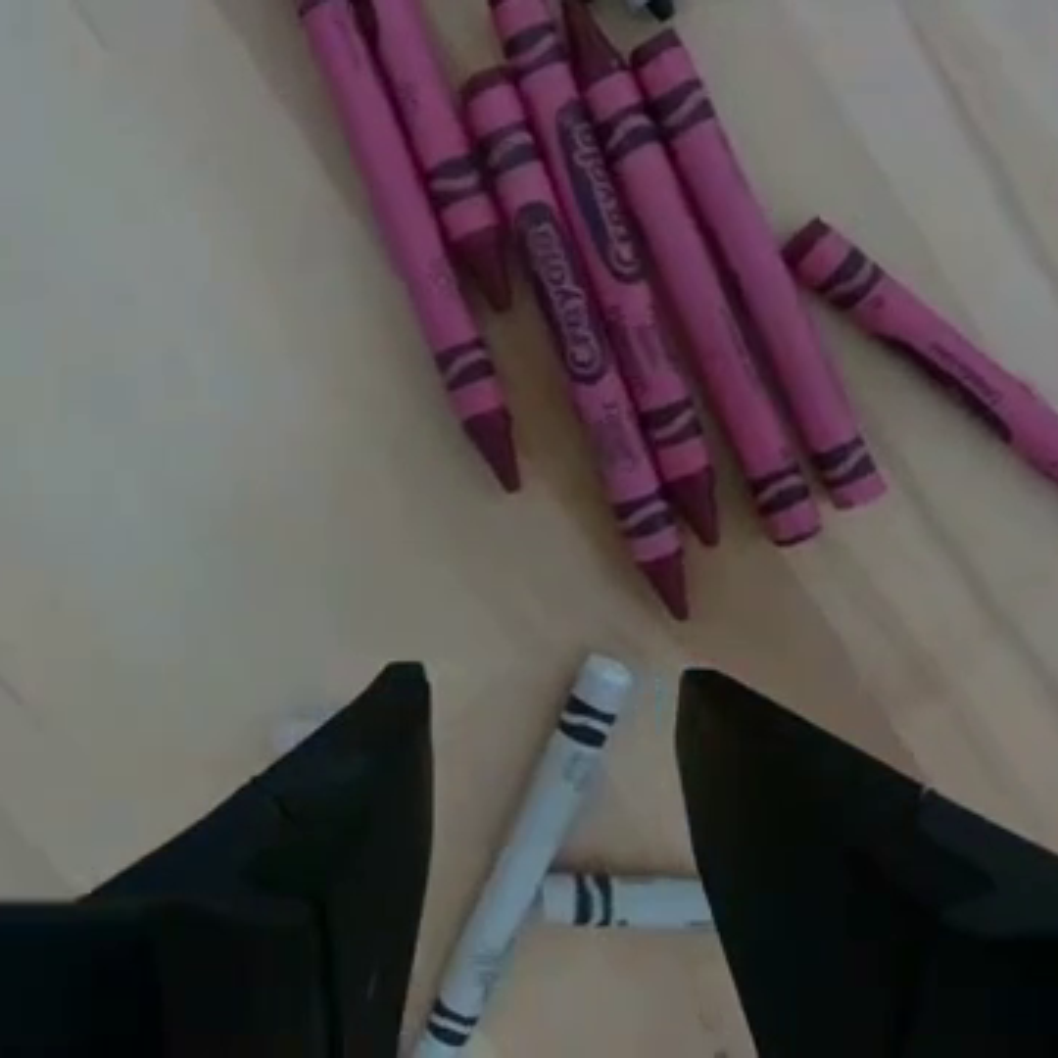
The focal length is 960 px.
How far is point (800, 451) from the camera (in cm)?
15.6
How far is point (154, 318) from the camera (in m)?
0.157
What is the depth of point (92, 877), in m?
0.172
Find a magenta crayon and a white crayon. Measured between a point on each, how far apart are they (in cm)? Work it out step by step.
Magenta crayon: pixel (498, 113), depth ≈ 14.6 cm
White crayon: pixel (601, 692), depth ≈ 16.3 cm
Offset in the image plane ≈ 9.3 cm
Depth offset = 16.3 − 14.6 = 1.7 cm
Distance = √(offset in the image plane² + depth offset²) = √(9.3² + 1.7²) = 9.5 cm
